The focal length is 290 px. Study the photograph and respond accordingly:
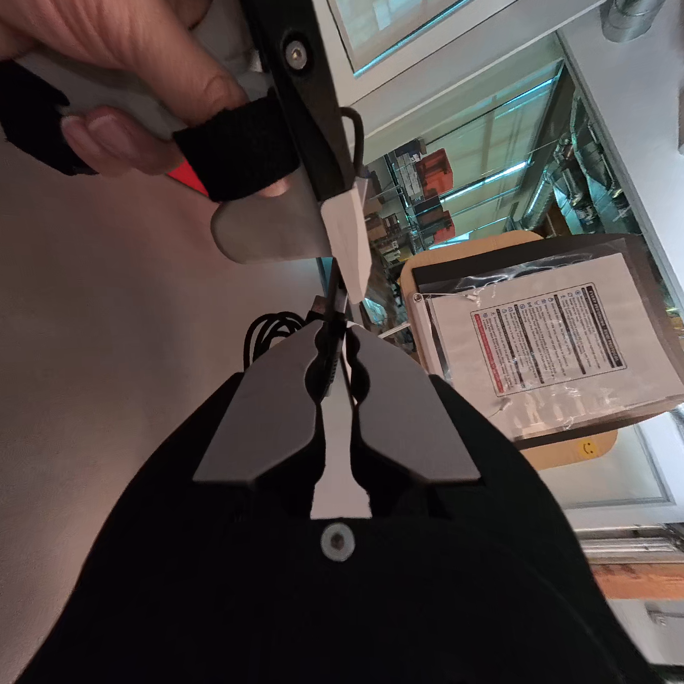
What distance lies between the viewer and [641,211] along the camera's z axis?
216.0cm

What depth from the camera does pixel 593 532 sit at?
11.651 feet

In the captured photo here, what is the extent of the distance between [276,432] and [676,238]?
3.210m

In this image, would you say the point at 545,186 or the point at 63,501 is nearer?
the point at 63,501

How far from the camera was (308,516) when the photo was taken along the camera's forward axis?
0.877ft

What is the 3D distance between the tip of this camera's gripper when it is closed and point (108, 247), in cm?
15.3

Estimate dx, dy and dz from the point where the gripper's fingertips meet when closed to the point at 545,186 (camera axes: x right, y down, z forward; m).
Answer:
(2.993, -2.273, 4.071)

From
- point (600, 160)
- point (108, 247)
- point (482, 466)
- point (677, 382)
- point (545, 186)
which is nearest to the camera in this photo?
point (482, 466)

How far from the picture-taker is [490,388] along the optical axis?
40.3cm

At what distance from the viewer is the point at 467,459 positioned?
6.8 centimetres

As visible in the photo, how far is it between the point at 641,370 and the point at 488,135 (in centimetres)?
487.7

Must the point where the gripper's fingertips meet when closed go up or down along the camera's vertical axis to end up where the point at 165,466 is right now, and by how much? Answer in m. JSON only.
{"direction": "down", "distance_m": 0.036}

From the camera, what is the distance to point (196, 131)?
3.41 inches

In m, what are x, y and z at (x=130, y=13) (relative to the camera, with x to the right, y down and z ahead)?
(-0.054, -0.084, 0.073)

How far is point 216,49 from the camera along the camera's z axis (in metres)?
0.089

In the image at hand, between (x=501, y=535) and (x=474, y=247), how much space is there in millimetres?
465

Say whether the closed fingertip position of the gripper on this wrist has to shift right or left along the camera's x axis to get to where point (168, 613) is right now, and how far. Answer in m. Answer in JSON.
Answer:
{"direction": "left", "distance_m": 0.024}

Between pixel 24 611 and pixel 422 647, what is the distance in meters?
0.160

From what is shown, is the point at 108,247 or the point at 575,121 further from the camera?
the point at 575,121

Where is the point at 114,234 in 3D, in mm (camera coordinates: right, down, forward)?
(-143, -67, 181)

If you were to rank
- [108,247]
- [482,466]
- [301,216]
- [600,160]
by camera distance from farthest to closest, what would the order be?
[600,160], [108,247], [301,216], [482,466]

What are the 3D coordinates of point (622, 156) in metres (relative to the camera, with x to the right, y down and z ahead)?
(2.147, -1.423, 2.199)

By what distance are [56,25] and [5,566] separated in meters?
0.178

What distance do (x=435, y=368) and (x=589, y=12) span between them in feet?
12.433

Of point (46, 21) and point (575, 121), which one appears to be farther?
point (575, 121)

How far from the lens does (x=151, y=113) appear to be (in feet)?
0.320

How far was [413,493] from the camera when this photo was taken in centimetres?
6.2
